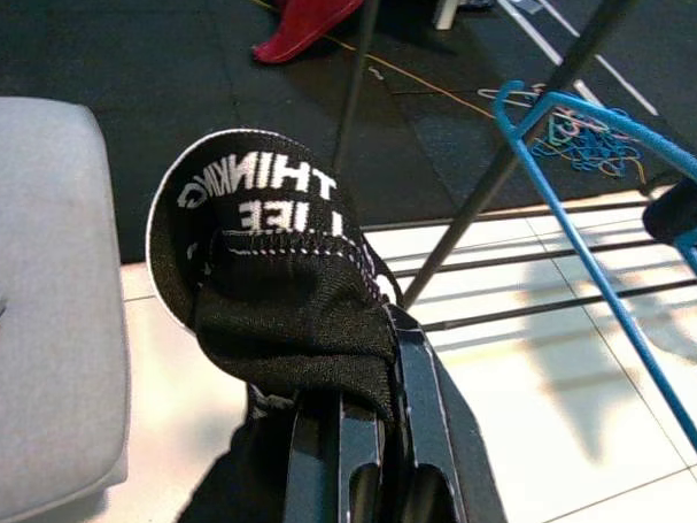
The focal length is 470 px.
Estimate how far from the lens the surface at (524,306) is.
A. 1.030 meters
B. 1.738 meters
A.
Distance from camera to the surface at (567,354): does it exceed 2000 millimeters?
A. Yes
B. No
B.
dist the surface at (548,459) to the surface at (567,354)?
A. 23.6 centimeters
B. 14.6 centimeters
A.
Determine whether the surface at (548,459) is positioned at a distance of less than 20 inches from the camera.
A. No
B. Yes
A.
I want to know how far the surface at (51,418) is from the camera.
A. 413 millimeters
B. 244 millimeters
A.
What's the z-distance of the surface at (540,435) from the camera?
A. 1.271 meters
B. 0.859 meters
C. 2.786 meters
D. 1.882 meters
B.
